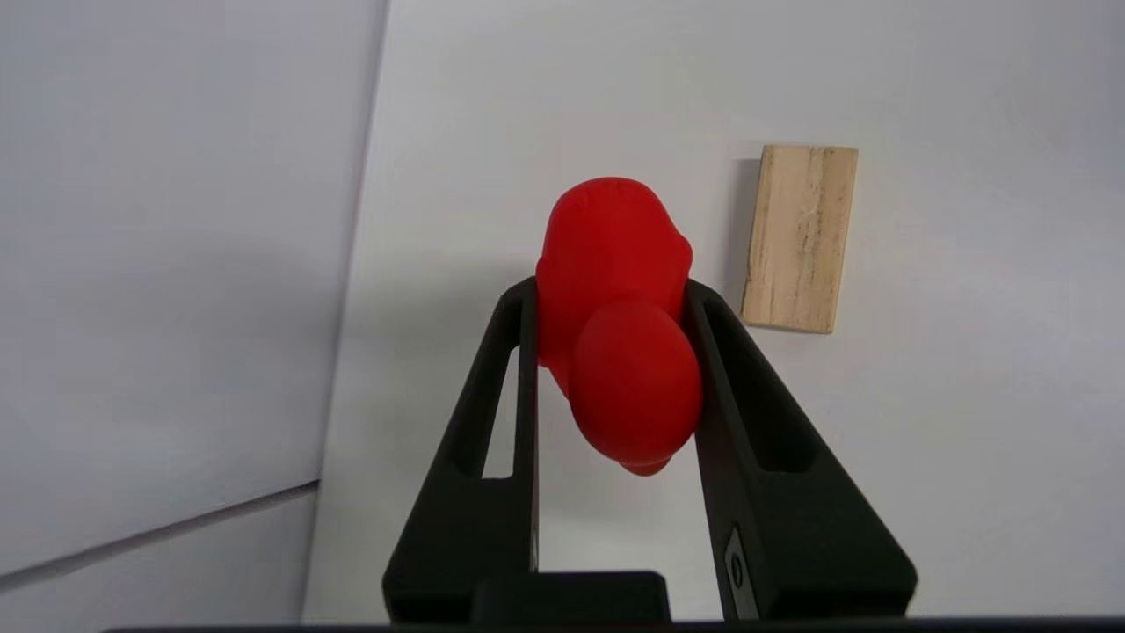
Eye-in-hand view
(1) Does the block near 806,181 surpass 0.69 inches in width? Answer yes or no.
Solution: Yes
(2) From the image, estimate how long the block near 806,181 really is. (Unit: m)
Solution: 0.061 meters
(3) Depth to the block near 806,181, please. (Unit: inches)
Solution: 7.4 inches
